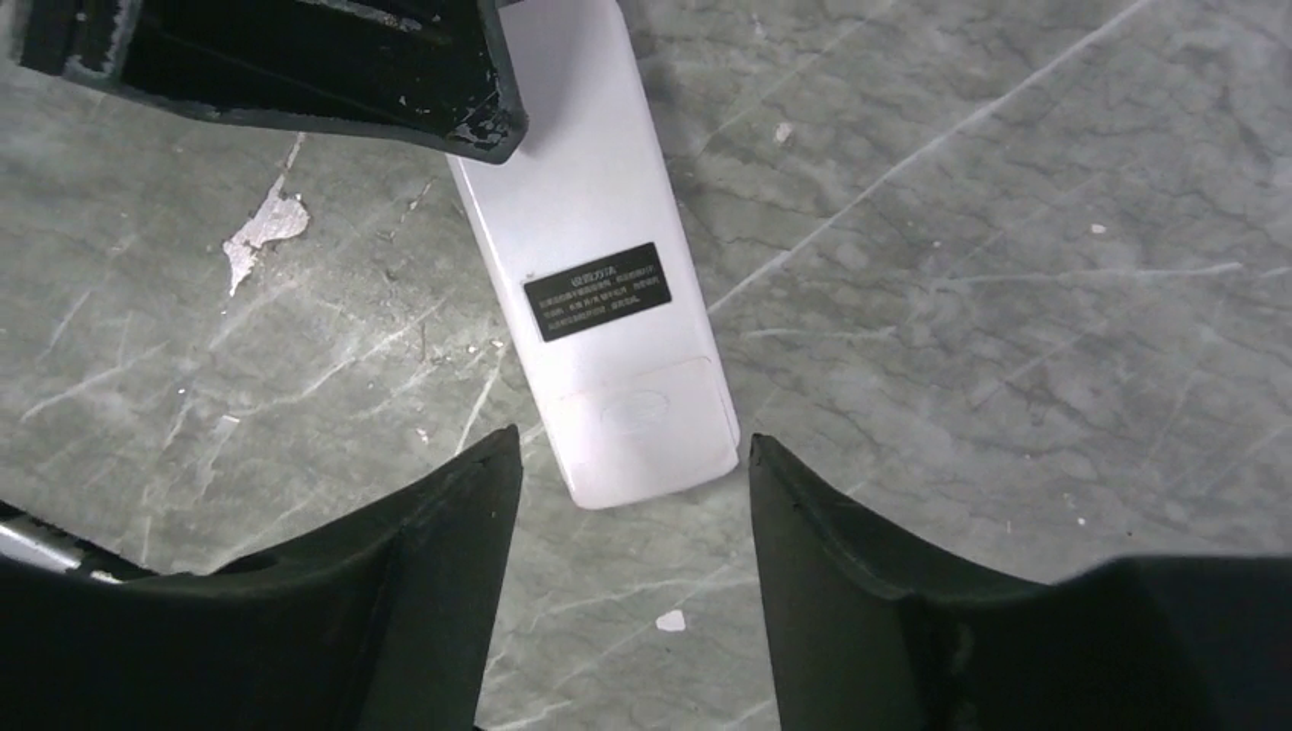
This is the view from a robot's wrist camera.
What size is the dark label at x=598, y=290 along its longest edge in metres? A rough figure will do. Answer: 0.04
